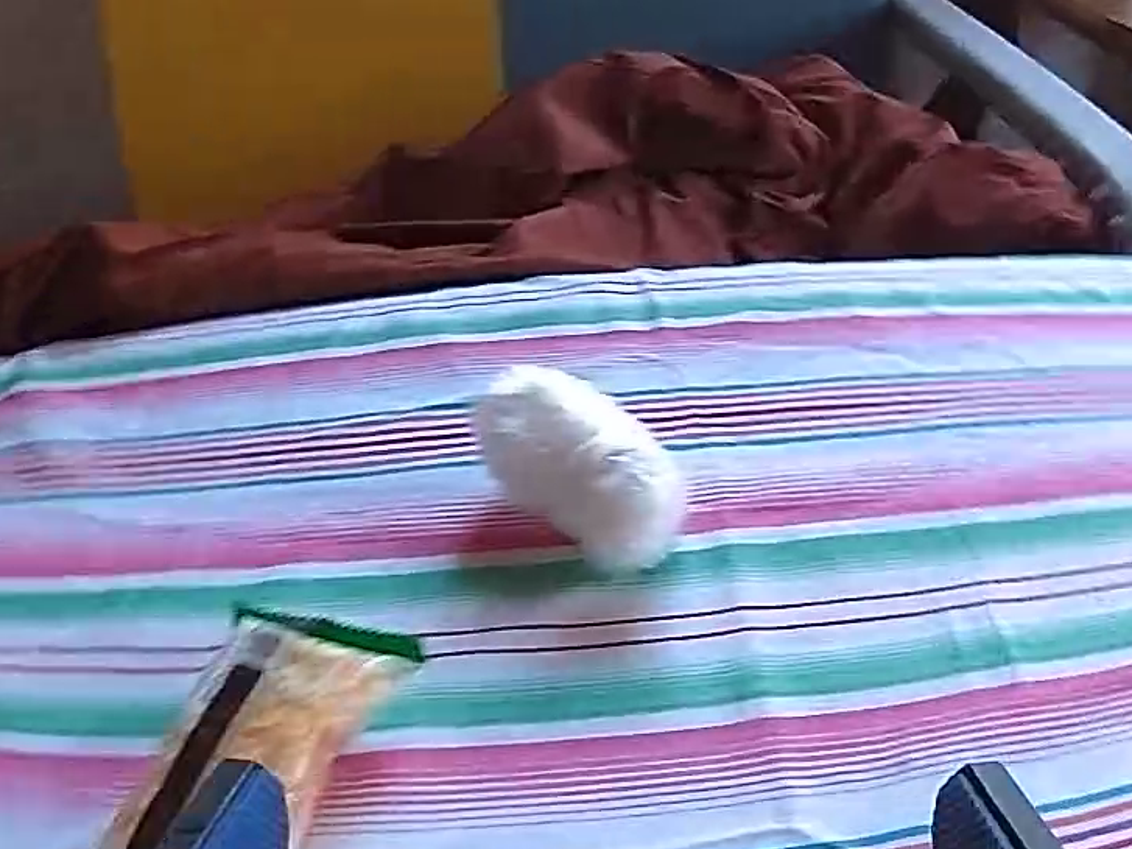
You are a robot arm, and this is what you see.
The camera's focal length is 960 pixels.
Prompt: Which is safer from a crop that removes the bottom part of the photo, the snack packet near (285, 726) or the white fluffy roll?
Response: the white fluffy roll

Prompt: To slide the snack packet near (285, 726) away from the white fluffy roll, which way should I push it, right or left, from the camera's view?
Response: left

Prompt: Is it accurate to tell a viewer of this photo that the white fluffy roll sits on the right side of the snack packet near (285, 726)?
Response: yes

Prompt: Reading the photo row by row from the bottom, which of the white fluffy roll or the snack packet near (285, 726) would you reach first?
Response: the snack packet

